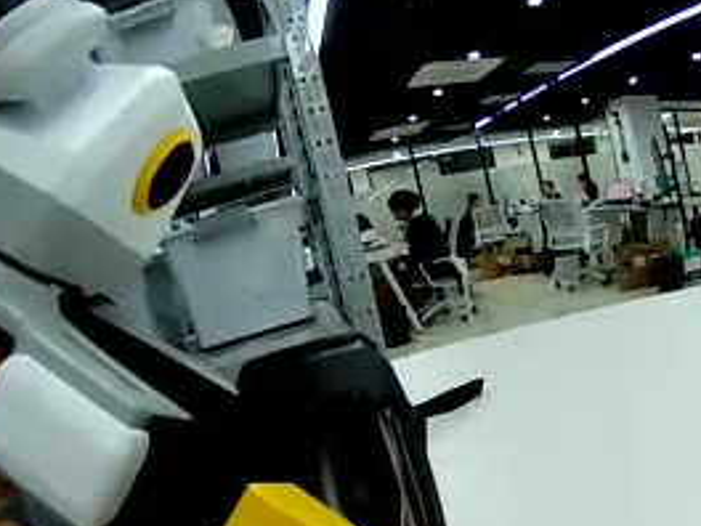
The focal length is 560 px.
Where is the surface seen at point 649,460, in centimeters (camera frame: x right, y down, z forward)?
(12.3, 7.5, 19.6)

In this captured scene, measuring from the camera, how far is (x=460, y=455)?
0.25 m

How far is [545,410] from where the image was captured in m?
0.28

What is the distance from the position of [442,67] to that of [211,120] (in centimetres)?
460.2

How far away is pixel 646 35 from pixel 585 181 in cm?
169.7

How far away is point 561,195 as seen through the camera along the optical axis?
5.59m

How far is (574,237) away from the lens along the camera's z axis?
16.407 feet

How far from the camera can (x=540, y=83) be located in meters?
5.78

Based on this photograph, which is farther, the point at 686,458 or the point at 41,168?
the point at 686,458

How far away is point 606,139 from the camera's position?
5655 millimetres

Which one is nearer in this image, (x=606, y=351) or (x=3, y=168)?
(x=3, y=168)

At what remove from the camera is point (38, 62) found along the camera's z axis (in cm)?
12.1

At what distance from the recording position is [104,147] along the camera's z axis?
0.427 ft

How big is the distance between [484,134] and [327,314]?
203.21 inches

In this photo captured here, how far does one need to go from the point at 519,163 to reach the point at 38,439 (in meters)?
6.04

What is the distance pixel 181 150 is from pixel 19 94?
2.03 inches

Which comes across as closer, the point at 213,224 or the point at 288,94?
the point at 213,224

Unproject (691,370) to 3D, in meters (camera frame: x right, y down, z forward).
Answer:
(0.201, 0.052, 0.285)

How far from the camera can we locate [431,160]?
5.84 m

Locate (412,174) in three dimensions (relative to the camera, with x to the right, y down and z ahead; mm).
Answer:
(624, -943, 5806)

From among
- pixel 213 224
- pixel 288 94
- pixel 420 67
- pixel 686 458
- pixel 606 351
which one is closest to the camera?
pixel 686 458

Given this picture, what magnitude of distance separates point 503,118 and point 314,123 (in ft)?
17.70

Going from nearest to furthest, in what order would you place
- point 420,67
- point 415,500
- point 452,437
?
1. point 415,500
2. point 452,437
3. point 420,67
